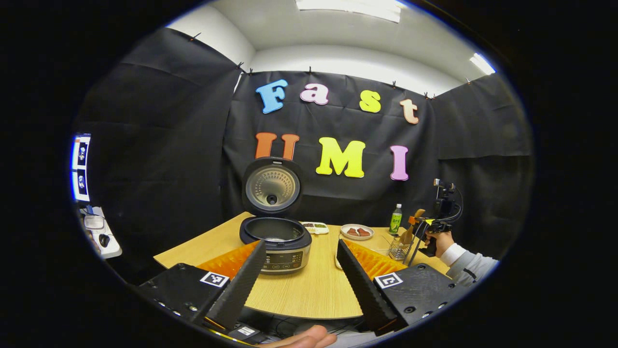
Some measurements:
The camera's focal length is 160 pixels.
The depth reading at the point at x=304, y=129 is one hundred nine centimetres.
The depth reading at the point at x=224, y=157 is one hundred four centimetres.
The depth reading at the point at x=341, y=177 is one hundred seven centimetres.
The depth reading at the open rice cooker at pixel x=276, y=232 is fifty-three centimetres.
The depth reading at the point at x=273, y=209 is fifty-five centimetres.
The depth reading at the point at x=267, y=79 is one hundred seven centimetres.
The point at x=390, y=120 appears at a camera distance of one hundred five centimetres.
